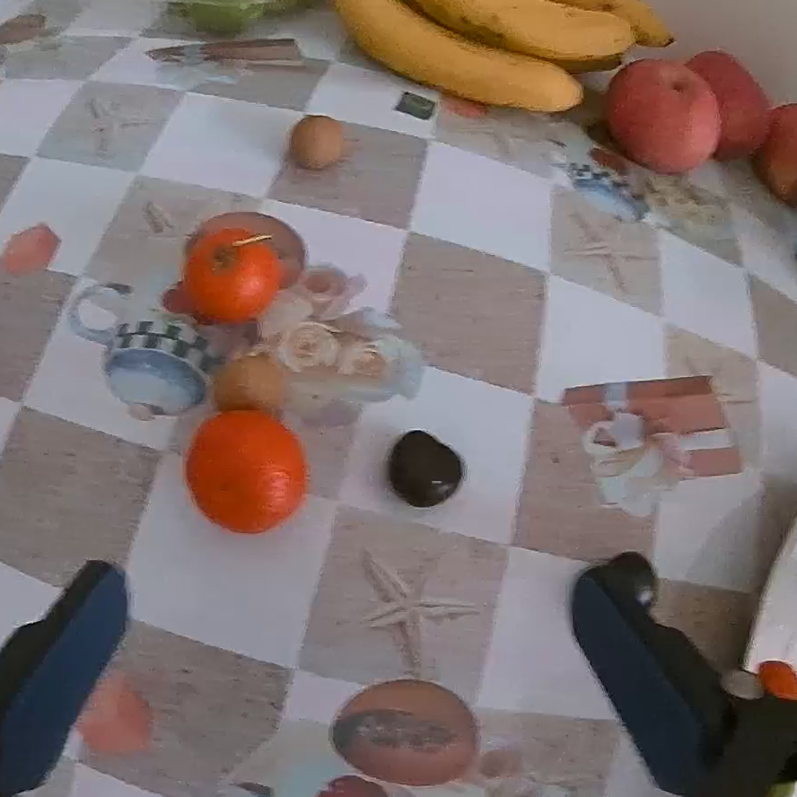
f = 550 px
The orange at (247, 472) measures 4 cm across.
